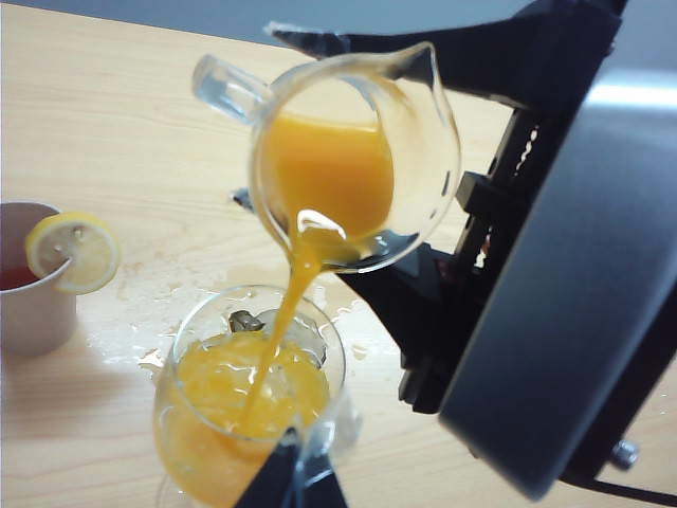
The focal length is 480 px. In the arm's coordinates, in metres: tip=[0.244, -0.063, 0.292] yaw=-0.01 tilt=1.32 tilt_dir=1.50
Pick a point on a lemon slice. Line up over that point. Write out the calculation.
Lemon slice: at (72, 251)
Going straight down, the gripper lands: below the image
Gap right in the image ~ -0.135 m
Gap up in the image ~ 0.175 m
Image right, in the arm's axes = (cos(yaw), sin(yaw)) = (cos(-0.01), sin(-0.01)) = (1.000, -0.010)
Image up, in the arm's axes = (-sin(yaw), cos(yaw)) = (0.010, 1.000)
Move = gap right * image right + gap up * image up = -0.135 * (1.000, -0.010) + 0.175 * (0.010, 1.000) = (-0.133, 0.176) m
Goal = tip + move = (0.244, -0.063) + (-0.133, 0.176) = (0.111, 0.113) m
Distance to move = sqrt((-0.133)**2 + 0.176**2) = 0.221 m
Lined up to begin with (within 0.02 m)? 0.221 >= 0.02, so no
